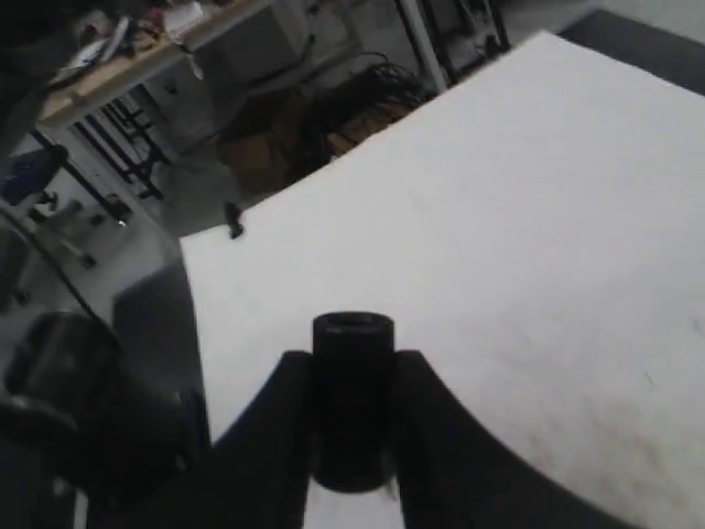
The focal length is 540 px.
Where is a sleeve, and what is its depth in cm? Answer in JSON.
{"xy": [354, 407], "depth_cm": 10.6}
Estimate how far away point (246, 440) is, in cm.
8.1
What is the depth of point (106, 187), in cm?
277.2
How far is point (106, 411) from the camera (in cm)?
44.6
